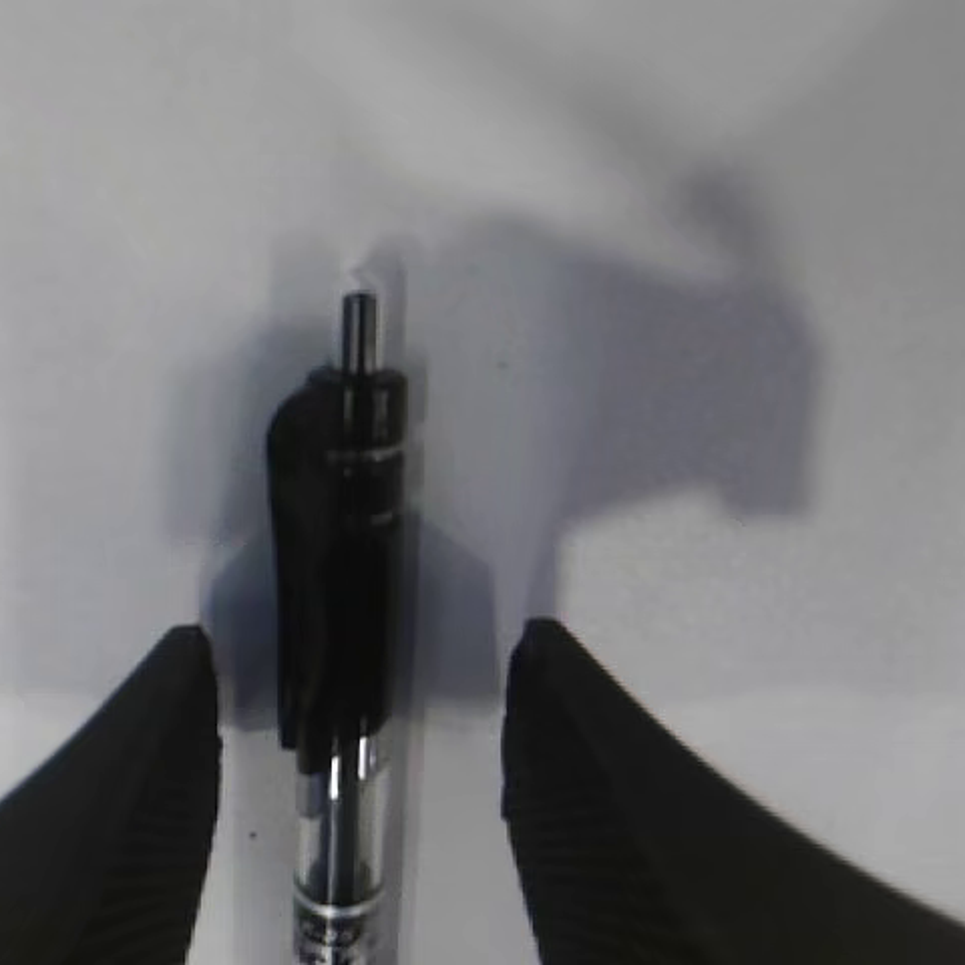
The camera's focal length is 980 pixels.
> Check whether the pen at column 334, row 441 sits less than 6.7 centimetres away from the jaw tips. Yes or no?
yes
